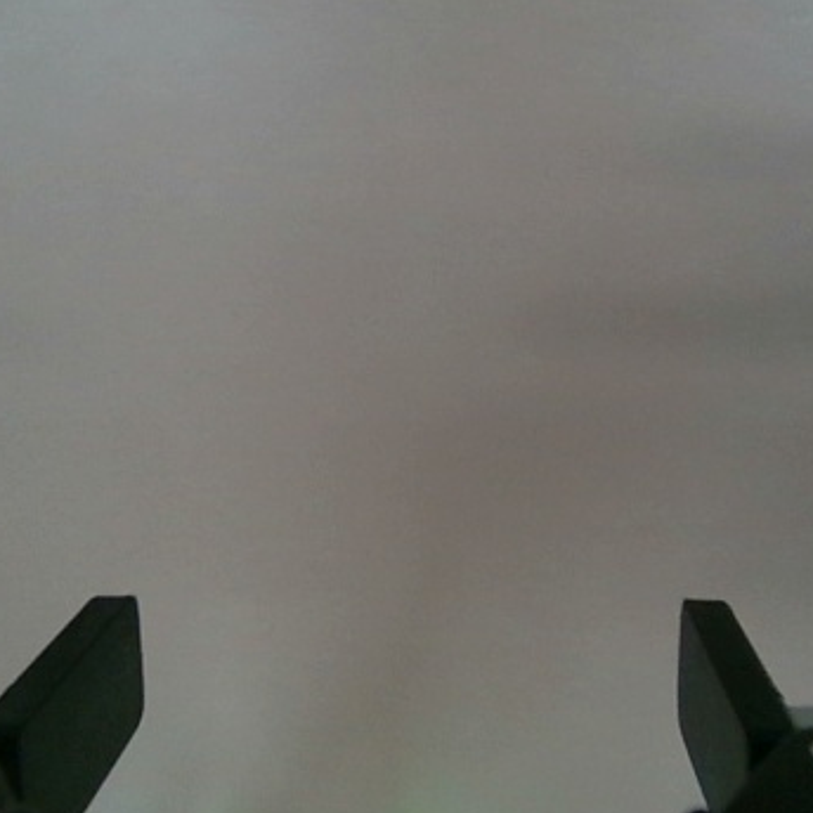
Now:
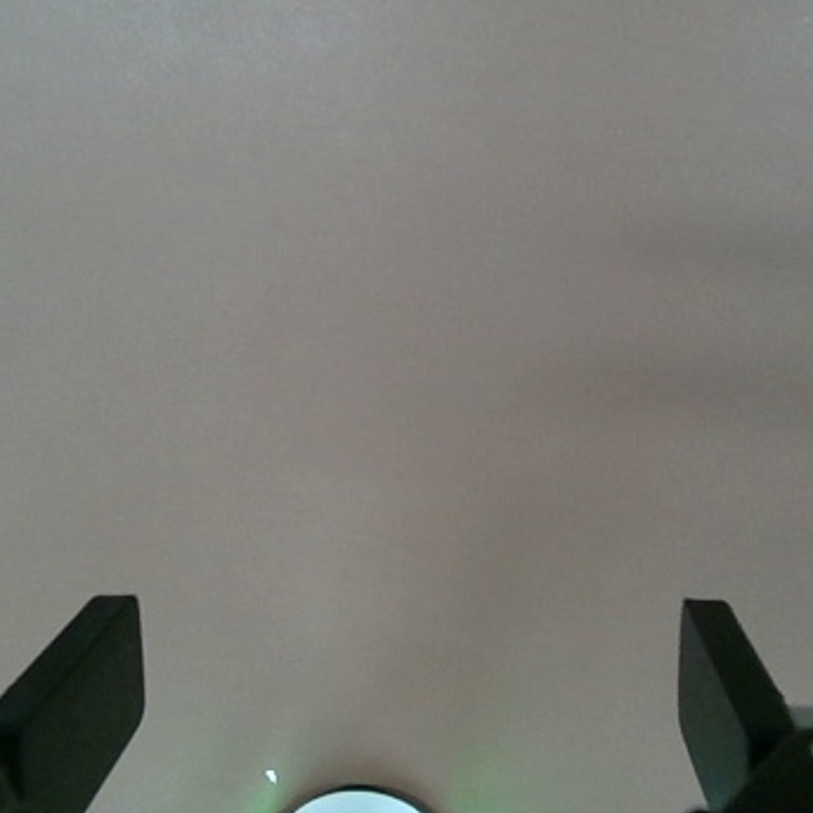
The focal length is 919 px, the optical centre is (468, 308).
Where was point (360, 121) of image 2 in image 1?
[224, 173]
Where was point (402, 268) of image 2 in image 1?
[285, 327]
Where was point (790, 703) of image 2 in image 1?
on the gripper
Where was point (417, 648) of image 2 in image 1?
[335, 716]
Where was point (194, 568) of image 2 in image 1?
hidden
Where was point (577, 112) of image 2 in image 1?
[461, 150]
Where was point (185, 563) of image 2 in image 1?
hidden
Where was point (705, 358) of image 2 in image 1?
[616, 400]
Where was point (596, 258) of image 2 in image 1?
[493, 304]
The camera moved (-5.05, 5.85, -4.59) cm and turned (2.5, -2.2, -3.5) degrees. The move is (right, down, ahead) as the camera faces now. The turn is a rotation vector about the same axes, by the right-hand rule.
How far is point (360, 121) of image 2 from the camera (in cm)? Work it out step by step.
In image 1: (224, 173)
Lens distortion: small
Corrected for the turn = (224, 173) rotated by (-2.5, 2.2, 3.5) degrees = (270, 201)
Parallax in x = 270 - 360 = -90 px
Pixels from centre = 270 - 468 = -198 px
Depth = (focal length * move right - pixels from centre * move ahead) / parallax = (919 * (-5.05) - (-198) * (-4.59)) / (-90) = (-4640.95 - 908.82) / (-90) = -5549.77 / (-90) = 61.7 cm
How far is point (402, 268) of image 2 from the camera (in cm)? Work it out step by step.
In image 1: (285, 327)
Lens distortion: small
Corrected for the turn = (285, 327) rotated by (-2.5, 2.2, 3.5) degrees = (319, 357)
Parallax in y = 357 - 268 = 89 px
Pixels from centre = 357 - 308 = 49 px
Depth = (focal length * move down - pixels from centre * move ahead) / parallax = (919 * 5.85 - 49 * (-4.59)) / 89 = (5376.15 - (-224.91)) / 89 = 5601.06 / 89 = 62.9 cm
